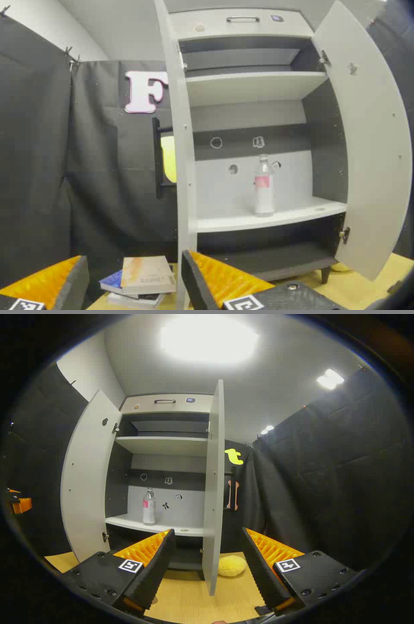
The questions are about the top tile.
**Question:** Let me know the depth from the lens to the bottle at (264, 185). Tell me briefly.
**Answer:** About 0.672 metres from the camera.

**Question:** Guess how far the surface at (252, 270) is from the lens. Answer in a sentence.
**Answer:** That's 0.576 metres.

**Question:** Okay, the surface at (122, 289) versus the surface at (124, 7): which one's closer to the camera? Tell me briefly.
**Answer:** Should be the surface at (122, 289).

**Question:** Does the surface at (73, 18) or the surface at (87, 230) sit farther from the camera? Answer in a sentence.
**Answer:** The more distant is the surface at (73, 18).

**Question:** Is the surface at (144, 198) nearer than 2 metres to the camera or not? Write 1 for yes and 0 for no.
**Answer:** 1

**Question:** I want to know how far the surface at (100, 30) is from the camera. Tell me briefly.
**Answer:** 2.106 metres or so.

